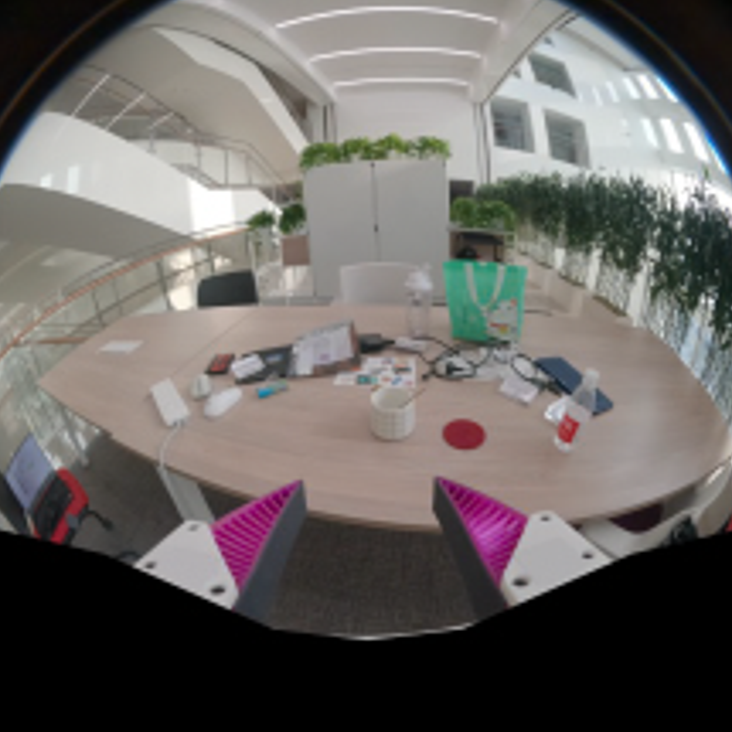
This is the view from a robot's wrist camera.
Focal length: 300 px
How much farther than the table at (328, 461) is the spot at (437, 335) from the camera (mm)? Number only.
449
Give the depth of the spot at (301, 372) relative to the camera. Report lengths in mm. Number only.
798
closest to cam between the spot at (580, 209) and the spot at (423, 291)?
spot at (423, 291)
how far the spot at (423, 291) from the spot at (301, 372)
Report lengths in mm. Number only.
433
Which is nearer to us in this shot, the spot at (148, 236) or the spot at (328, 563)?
spot at (328, 563)
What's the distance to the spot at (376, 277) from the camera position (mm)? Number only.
1405
